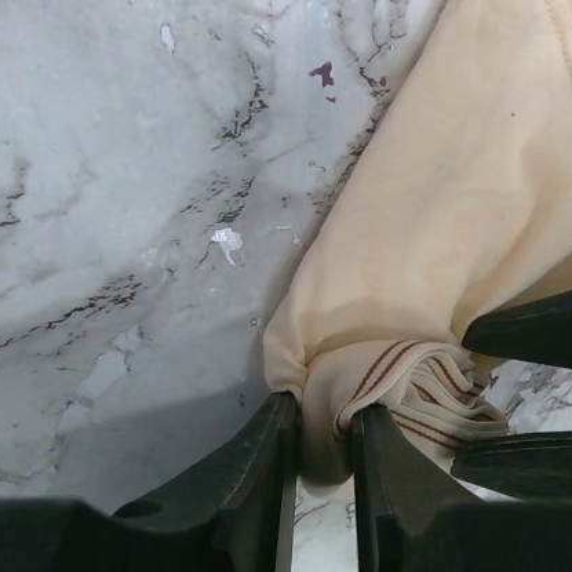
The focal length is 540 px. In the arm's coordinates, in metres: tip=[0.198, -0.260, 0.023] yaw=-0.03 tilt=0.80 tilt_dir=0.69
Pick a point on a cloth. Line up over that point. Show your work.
Cloth: at (525, 150)
Spot straight below the gripper: (325, 405)
Offset right in the image ~ 0.080 m
Offset up in the image ~ 0.063 m
Image right, in the arm's axes = (cos(yaw), sin(yaw)) = (cos(-0.03), sin(-0.03)) = (1.000, -0.030)
Image up, in the arm's axes = (-sin(yaw), cos(yaw)) = (0.030, 1.000)
Move = offset right * image right + offset up * image up = 0.080 * (1.000, -0.030) + 0.063 * (0.030, 1.000) = (0.082, 0.061) m
Goal = tip + move = (0.198, -0.260) + (0.082, 0.061) = (0.280, -0.199) m
Length of the move = sqrt(0.082**2 + 0.061**2) = 0.102 m
Lined up to begin with (within 0.02 m)? 0.102 >= 0.02, so no
